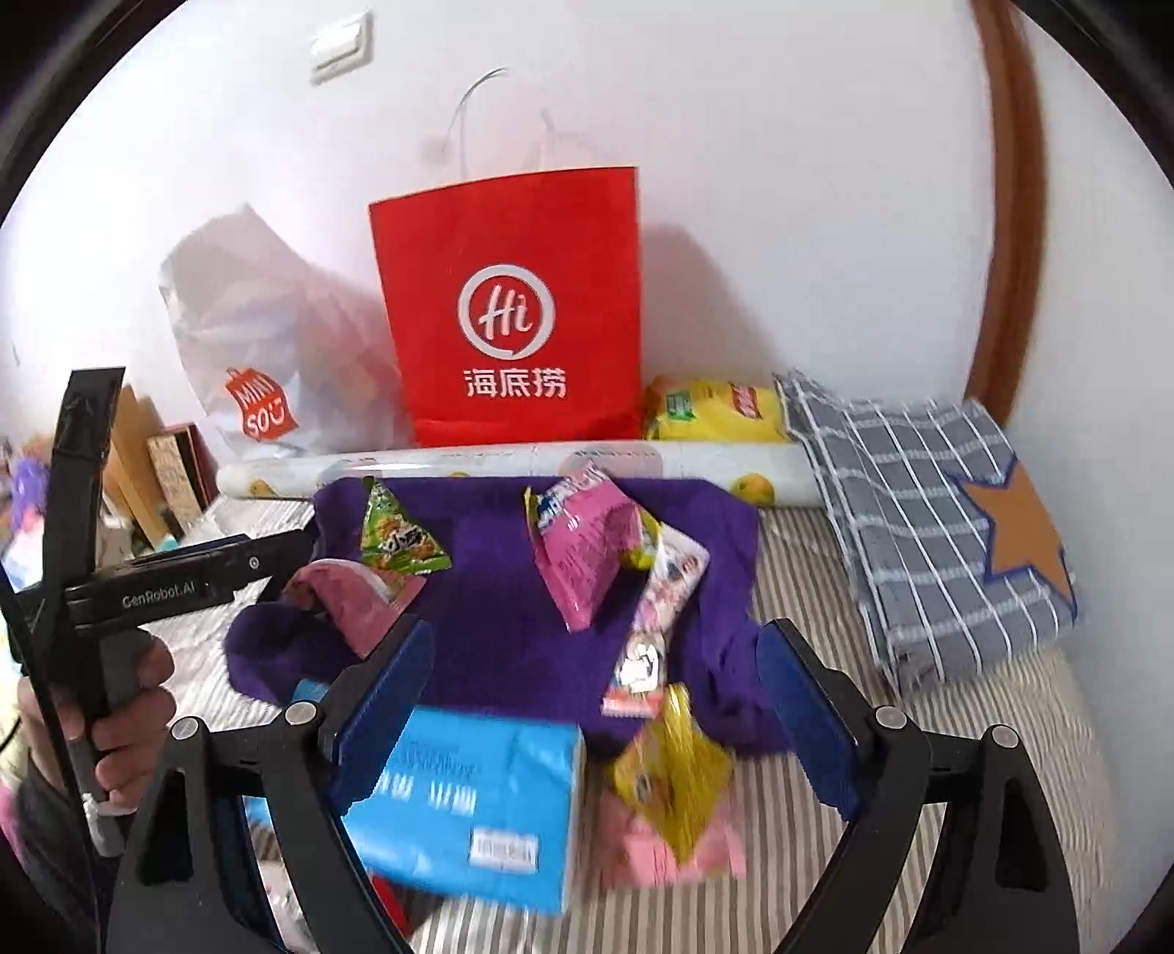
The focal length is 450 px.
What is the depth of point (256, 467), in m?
0.392
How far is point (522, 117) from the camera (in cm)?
33.1
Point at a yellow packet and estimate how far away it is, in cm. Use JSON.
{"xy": [670, 773], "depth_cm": 14.7}
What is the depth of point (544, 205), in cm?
28.2
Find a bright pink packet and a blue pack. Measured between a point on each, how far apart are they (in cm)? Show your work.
Bright pink packet: at (585, 521), depth ~ 27.4 cm
Blue pack: at (470, 809), depth ~ 14.2 cm
Gap across the image ~ 11.7 cm
Depth gap = 27.4 - 14.2 = 13.2 cm
Straight-line distance = sqrt(gap across the image**2 + depth gap**2) = sqrt(11.7**2 + 13.2**2) = 17.6 cm
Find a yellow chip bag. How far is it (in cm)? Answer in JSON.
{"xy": [679, 409], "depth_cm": 41.6}
